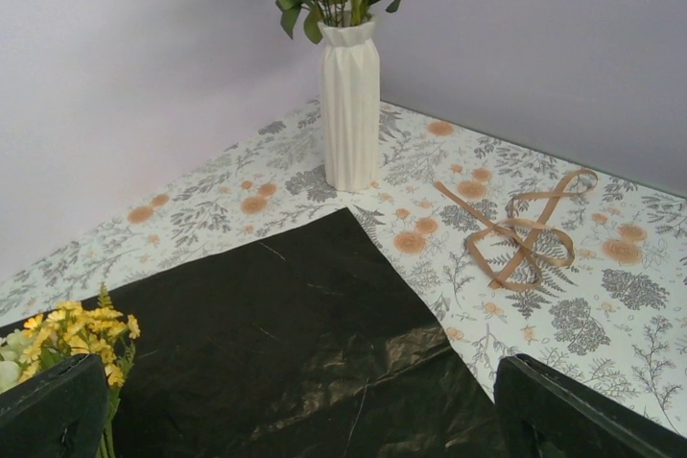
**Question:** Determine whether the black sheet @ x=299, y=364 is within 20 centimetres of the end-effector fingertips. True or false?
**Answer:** false

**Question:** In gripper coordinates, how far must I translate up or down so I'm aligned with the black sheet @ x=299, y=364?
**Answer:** 24.5 centimetres down

